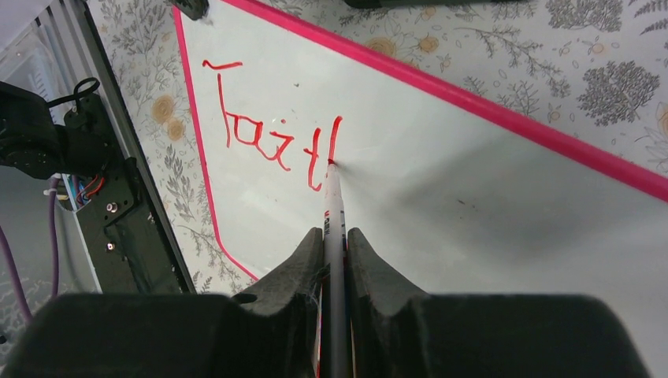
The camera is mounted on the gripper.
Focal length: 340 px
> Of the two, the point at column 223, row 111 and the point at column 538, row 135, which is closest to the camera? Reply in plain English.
The point at column 538, row 135 is nearer.
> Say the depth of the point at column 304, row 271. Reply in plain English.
Approximately 0.094 m.
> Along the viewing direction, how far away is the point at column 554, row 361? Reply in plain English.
Looks like 0.029 m.
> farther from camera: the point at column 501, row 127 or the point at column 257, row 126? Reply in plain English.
That would be the point at column 257, row 126.
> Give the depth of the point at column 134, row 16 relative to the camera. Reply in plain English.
Somewhere near 0.508 m.
